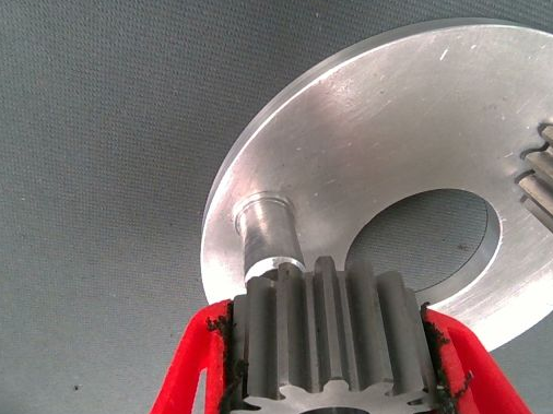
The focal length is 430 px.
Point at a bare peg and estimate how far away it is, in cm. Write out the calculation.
Position in the image: (268, 234)
Edges: (241, 240), (294, 229)
Size in pixels = √((294 − 241)² + (240 − 229)²) = 54 px
Actual size ≈ 1.4 cm
Depth = focal length × actual size ÷ size in pixels = 430 × 1.4 ÷ 54 = 11.1 cm
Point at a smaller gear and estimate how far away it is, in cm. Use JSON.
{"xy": [333, 357], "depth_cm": 7.3}
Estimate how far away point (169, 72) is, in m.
0.10
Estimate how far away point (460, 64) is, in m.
0.10
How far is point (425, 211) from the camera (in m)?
0.14
